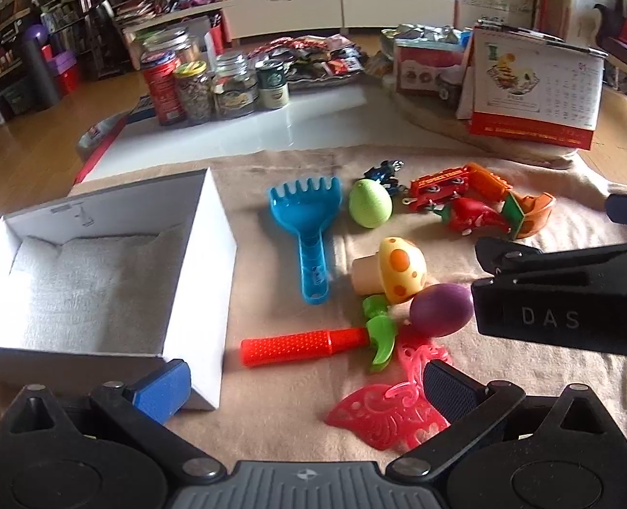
When you look at this photo, can you tell me which of the two, the spot at pixel (590, 401) or the spot at pixel (527, 90), is positioned farther away from the camera that took it?
spot at pixel (527, 90)
Camera-to-spot at pixel (238, 199) range? (in m) Number only.
0.487
depth of the white box at (194, 284)
(in m) Number only.
0.279
